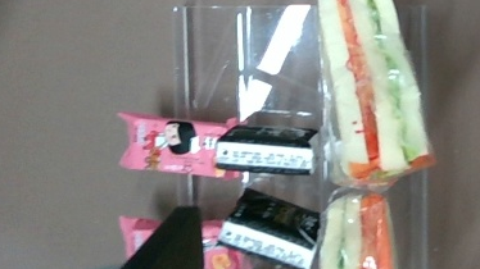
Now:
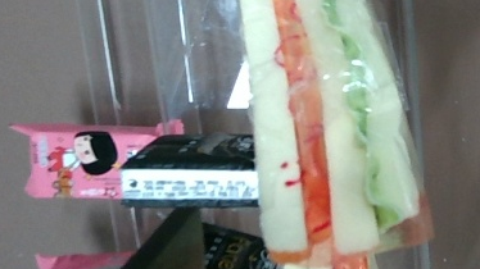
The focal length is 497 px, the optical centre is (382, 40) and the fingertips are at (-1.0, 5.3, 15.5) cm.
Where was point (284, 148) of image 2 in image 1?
[354, 113]
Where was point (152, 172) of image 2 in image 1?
[238, 145]
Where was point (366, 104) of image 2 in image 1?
[400, 94]
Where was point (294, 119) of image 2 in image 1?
[359, 99]
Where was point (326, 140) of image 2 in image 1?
[376, 112]
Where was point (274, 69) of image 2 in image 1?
[346, 72]
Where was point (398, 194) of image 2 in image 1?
[417, 142]
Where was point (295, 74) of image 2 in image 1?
[359, 76]
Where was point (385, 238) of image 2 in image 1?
[409, 165]
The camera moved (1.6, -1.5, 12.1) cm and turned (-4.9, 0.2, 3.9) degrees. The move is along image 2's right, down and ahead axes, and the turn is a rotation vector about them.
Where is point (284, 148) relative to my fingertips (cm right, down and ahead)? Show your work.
Same point in image 1: (354, 113)
Lens distortion: small
Corrected for the turn = (354, 113) rotated by (4.9, -0.2, -3.9) degrees = (356, 72)
Disparity in y = 72 − 148 = -76 px
Pixels from centre = 72 − 40 = 32 px
Depth = (focal length × move down − pixels from centre × move ahead) ÷ disparity = (497 × (-1.5) − 32 × 12.1) ÷ (-76) = (-745.5 − 387.2) ÷ (-76) = -1132.7 ÷ (-76) = 14.9 cm
Right of the camera = (x − centre x) × depth ÷ focal length = (284 − 382) × 14.9 ÷ 497 = -2.9 cm
Down from the camera = (y − centre y) × depth ÷ focal length = (148 − 40) × 14.9 ÷ 497 = 3.2 cm
From the fingertips = (right, down, depth) − fingertips = (-2.9, 3.2, 14.9) − (-1.0, 5.3, 15.5) = (-1.9, -2.1, -0.6) cm
If I closed now, would that point be between the fingertips? no
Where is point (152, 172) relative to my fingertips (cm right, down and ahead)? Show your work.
Same point in image 1: (238, 145)
Lens distortion: small
Corrected for the turn = (238, 145) rotated by (4.9, -0.2, -3.9) degrees = (244, 111)
Disparity in x = 244 − 152 = 92 px
Pixels from centre = 244 − 382 = -138 px
Depth = (focal length × move right − pixels from centre × move ahead) ÷ disparity = (497 × 1.6 − (-138) × 12.1) ÷ 92 = (795.2 − (-1669.8)) ÷ 92 = 2465 ÷ 92 = 26.8 cm
Right of the camera ≈ -12.5 cm
Down from the camera ≈ 7.2 cm
From the fingertips = (right, down, depth) − fingertips = (-12.5, 7.2, 26.8) − (-1.0, 5.3, 15.5) = (-11.5, 1.9, 11.3) cm
If I closed now, would that point be between the fingertips? no
